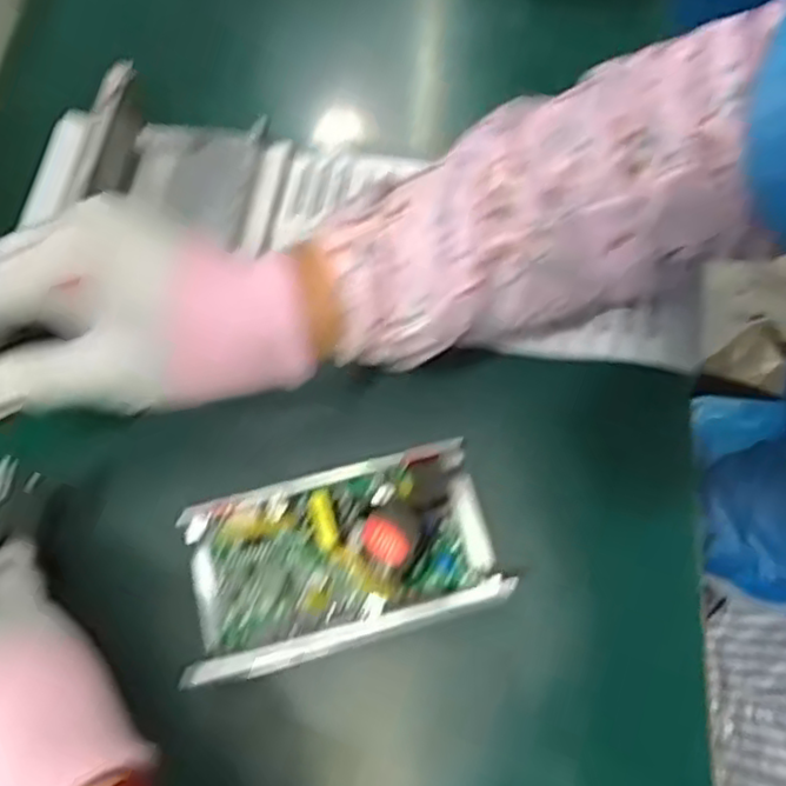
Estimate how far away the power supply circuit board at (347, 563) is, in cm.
32.8
